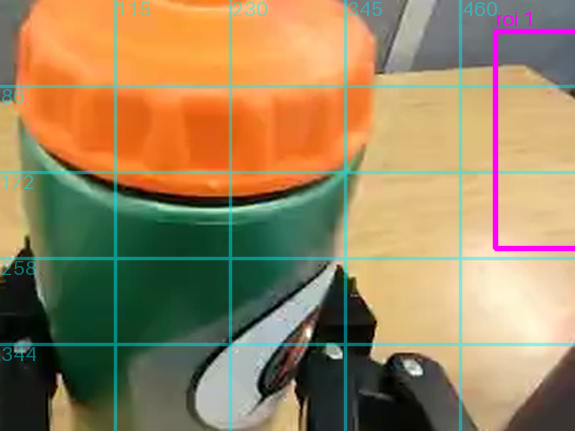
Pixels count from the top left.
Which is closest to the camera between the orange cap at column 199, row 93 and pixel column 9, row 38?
the orange cap at column 199, row 93

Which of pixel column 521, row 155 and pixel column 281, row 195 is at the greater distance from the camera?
pixel column 521, row 155

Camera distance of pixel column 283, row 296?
about 9.2 cm

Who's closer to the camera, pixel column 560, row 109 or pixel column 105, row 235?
pixel column 105, row 235

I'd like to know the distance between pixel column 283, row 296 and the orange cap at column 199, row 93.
about 4.4 cm

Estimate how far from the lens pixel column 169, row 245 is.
about 7.3 cm

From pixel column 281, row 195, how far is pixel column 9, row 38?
about 52.6 cm

